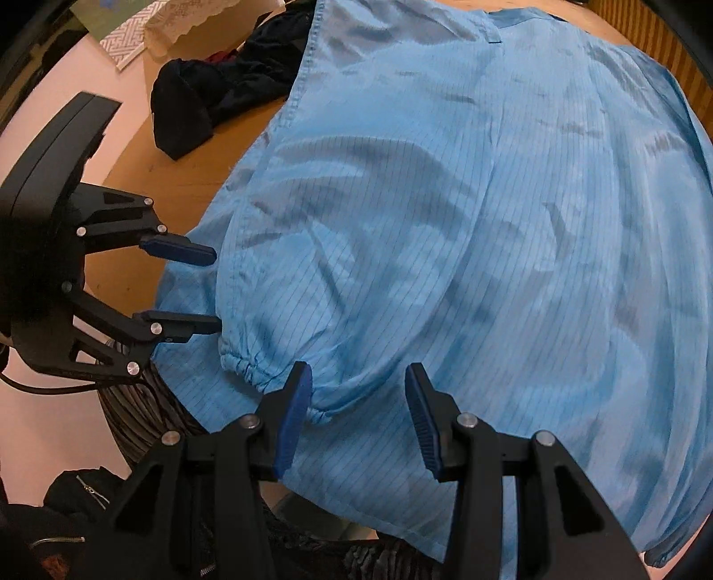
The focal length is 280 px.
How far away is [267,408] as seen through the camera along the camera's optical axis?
85 millimetres

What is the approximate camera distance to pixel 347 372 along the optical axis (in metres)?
0.15

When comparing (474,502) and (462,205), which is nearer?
(474,502)

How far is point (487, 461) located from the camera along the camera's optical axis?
57mm

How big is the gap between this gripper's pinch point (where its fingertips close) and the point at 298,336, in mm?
43

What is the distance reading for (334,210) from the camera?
0.17m

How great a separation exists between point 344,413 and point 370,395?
0.02m

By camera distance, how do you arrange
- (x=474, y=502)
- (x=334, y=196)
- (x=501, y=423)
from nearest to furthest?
(x=474, y=502), (x=501, y=423), (x=334, y=196)

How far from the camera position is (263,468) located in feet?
0.20

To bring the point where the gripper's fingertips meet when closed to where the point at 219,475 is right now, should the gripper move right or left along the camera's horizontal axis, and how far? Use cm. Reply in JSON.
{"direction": "left", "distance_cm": 3.7}

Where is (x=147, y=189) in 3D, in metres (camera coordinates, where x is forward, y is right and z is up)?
(0.338, -0.360, 0.182)

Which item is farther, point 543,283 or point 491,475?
point 543,283

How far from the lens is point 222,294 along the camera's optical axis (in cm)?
16.7

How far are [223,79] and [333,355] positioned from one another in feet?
1.37

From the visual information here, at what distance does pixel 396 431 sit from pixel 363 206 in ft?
0.46

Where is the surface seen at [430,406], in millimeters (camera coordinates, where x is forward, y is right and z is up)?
(88, 26, -39)

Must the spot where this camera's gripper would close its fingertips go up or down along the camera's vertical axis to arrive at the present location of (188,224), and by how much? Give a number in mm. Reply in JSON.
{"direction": "up", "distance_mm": 121}

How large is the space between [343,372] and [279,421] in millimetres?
70

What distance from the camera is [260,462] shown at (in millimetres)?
63

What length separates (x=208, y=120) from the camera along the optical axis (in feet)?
0.96

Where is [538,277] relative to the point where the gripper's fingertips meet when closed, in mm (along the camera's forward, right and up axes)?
(12, 111, 48)

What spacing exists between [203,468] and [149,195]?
452mm

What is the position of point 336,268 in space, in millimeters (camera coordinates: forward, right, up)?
(164, -12, 16)

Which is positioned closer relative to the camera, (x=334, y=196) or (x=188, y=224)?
(x=334, y=196)

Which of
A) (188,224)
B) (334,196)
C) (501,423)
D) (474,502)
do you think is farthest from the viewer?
(188,224)

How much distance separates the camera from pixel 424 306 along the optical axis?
0.471 ft

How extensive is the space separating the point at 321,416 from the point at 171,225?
0.997 feet
